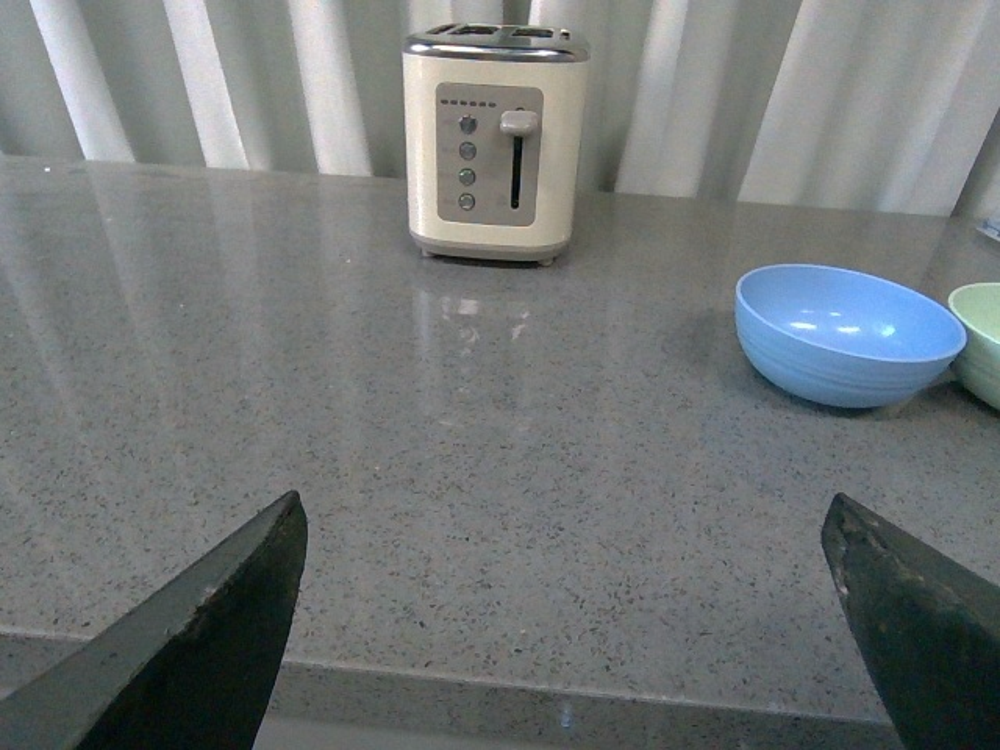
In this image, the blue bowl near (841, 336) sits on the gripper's right.
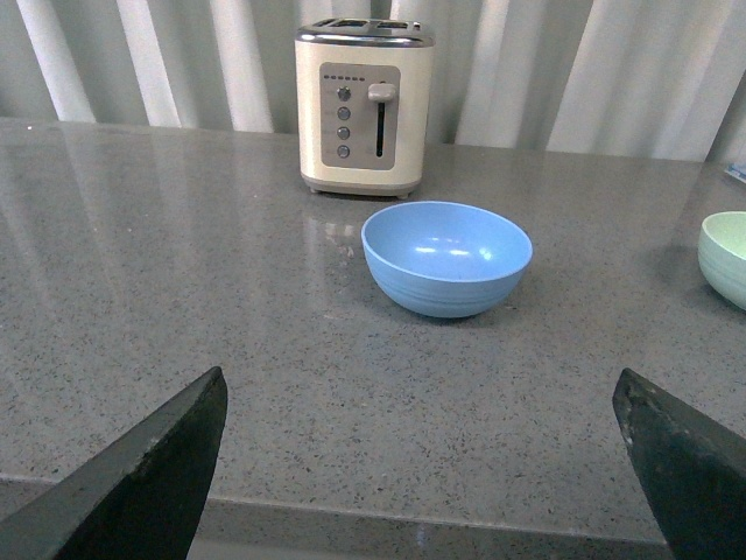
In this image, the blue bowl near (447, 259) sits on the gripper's right.
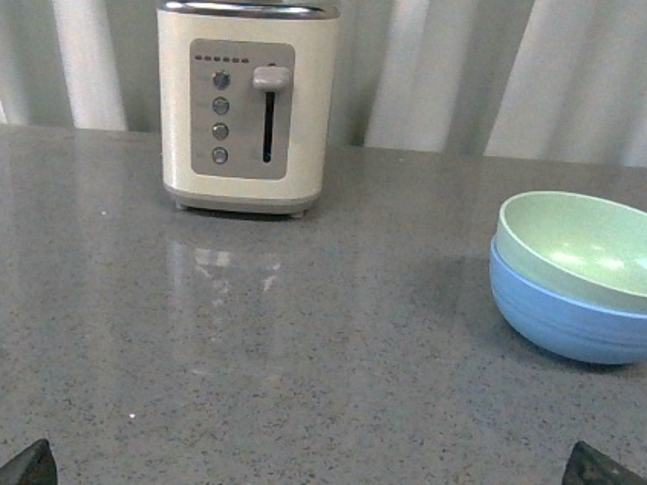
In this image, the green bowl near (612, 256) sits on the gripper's right.
